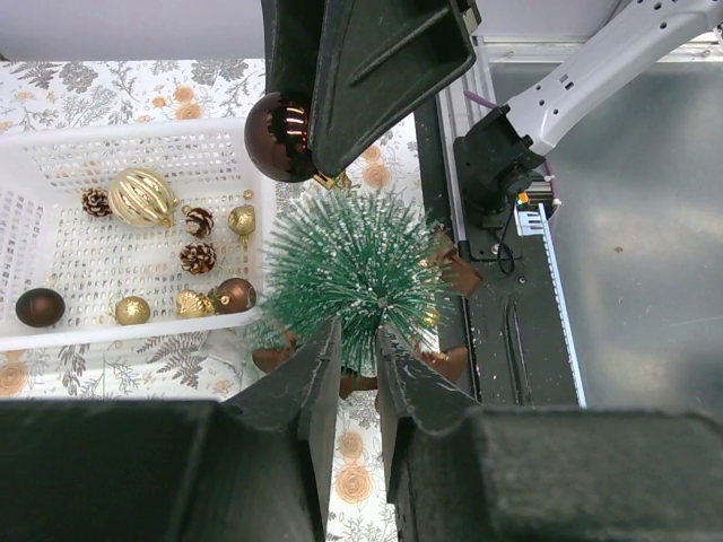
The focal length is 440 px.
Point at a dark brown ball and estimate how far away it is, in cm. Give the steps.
Location: (41, 305)
Opposite edges: (40, 288), (40, 326)
Apparent size = 326 - 288 = 38 px
Actual size: about 4.5 cm
Depth = focal length * actual size / apparent size = 440 * 4.5 / 38 = 52.1 cm
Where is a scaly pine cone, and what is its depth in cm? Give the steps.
Location: (197, 254)
Opposite edges: (181, 258), (215, 258)
Apparent size = 215 - 181 = 34 px
Actual size: about 4.1 cm
Depth = focal length * actual size / apparent size = 440 * 4.1 / 34 = 53.1 cm
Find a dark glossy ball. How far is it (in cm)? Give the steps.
Location: (277, 123)
Opposite edges: (275, 92), (282, 181)
Apparent size = sqrt((282 - 275)^2 + (181 - 92)^2) = 89 px
Actual size: about 3.5 cm
Depth = focal length * actual size / apparent size = 440 * 3.5 / 89 = 17.3 cm
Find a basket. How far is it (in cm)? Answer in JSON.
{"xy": [102, 260], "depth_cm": 57.9}
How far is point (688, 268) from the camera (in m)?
0.601
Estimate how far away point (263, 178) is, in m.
0.514
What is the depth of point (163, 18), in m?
0.680
